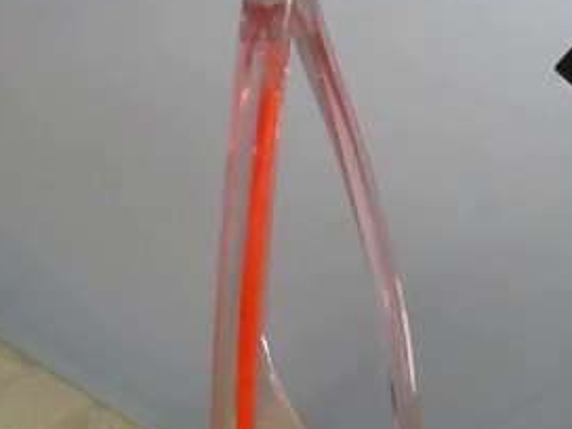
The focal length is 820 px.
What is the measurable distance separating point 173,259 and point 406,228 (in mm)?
212

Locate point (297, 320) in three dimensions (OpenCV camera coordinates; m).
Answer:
(0.010, 0.099, 0.763)

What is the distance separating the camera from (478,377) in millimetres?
758

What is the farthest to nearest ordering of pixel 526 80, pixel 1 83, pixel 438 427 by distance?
pixel 438 427, pixel 1 83, pixel 526 80

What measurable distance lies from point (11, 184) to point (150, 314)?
17.6 cm

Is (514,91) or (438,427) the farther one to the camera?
(438,427)

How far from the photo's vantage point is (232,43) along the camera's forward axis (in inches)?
27.23

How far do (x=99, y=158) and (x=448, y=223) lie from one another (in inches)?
12.23

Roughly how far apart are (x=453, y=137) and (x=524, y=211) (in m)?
0.09

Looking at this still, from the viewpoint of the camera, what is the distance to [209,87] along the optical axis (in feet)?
2.31

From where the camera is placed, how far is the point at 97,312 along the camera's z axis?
2.534 ft

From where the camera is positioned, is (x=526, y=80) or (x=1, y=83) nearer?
(x=526, y=80)

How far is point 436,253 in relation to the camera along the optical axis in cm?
72.6

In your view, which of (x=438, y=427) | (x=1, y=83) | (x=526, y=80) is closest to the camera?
(x=526, y=80)

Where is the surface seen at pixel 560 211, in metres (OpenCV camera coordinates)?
(0.227, -0.002, 0.704)

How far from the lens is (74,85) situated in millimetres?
714

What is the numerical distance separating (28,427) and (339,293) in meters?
0.29

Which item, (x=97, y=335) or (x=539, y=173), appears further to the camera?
(x=97, y=335)

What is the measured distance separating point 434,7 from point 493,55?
0.198 feet

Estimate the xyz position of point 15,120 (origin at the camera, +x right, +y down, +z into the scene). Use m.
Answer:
(-0.242, -0.084, 0.728)

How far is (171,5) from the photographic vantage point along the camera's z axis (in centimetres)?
68.7

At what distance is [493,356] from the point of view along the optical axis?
750mm

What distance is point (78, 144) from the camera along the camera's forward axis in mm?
728
